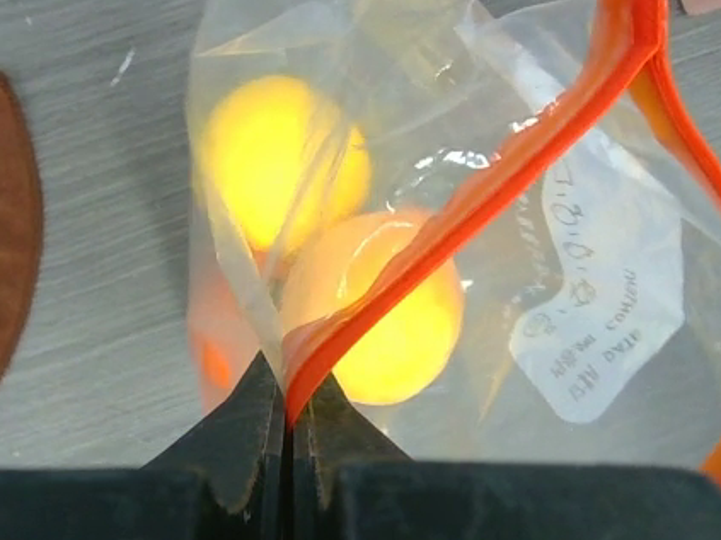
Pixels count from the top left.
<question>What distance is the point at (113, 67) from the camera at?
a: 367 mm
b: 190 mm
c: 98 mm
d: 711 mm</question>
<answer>a</answer>
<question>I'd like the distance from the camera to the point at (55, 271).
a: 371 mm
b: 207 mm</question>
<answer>a</answer>
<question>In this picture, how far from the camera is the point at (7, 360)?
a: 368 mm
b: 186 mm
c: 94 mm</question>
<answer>a</answer>
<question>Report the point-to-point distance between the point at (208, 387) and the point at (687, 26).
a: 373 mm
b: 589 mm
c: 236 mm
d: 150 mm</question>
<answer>a</answer>
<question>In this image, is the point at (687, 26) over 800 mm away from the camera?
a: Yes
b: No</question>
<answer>b</answer>
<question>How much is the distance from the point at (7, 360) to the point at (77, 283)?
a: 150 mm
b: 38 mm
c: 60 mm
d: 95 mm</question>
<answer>c</answer>
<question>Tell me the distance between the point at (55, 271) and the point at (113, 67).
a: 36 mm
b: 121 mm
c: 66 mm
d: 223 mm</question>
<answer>b</answer>
